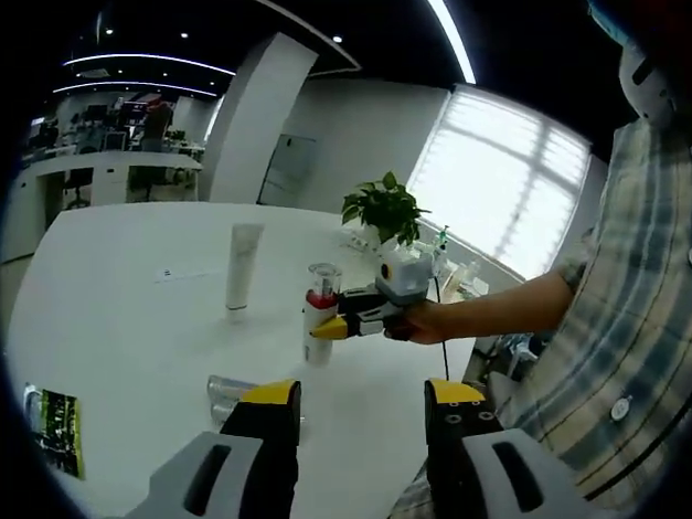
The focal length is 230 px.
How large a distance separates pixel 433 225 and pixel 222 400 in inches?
93.78

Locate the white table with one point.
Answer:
[128,327]

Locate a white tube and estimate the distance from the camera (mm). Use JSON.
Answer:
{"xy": [244, 268], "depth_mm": 350}

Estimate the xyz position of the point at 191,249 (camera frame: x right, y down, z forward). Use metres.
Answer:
(-0.427, -0.036, 0.543)

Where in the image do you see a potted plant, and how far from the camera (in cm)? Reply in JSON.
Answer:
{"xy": [387, 204], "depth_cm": 94.2}

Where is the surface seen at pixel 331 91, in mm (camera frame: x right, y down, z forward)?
(-256, -2550, 2858)

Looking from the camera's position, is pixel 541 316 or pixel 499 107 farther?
pixel 499 107

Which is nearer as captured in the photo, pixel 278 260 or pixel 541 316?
pixel 541 316

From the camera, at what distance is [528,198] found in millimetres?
1709

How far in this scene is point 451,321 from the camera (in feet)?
1.115

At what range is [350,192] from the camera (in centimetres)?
280.9

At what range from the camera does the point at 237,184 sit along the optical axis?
2.534m

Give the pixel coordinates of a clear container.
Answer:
(227, 390)

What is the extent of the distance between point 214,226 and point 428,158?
227.8cm

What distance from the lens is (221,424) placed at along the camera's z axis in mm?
206

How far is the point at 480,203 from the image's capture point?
78.80 inches

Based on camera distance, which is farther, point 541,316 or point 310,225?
point 310,225

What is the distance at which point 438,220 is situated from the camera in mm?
2268

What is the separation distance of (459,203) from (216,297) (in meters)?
2.305

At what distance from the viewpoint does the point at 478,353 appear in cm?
198.5

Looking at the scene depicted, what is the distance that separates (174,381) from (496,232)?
8.031 ft
